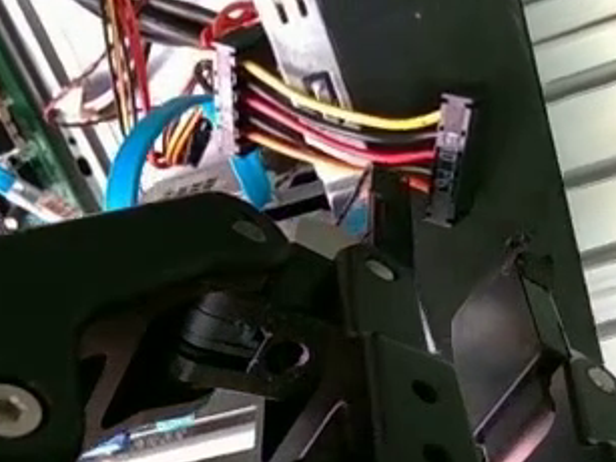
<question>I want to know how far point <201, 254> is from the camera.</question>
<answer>4.0 inches</answer>
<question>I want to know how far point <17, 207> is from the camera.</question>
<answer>14.4 inches</answer>
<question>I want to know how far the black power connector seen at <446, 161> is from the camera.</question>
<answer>6.0 inches</answer>
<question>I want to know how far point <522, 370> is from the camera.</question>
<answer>4.9 inches</answer>
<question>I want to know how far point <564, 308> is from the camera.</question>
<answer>7.0 inches</answer>
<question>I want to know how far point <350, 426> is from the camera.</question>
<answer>3.4 inches</answer>
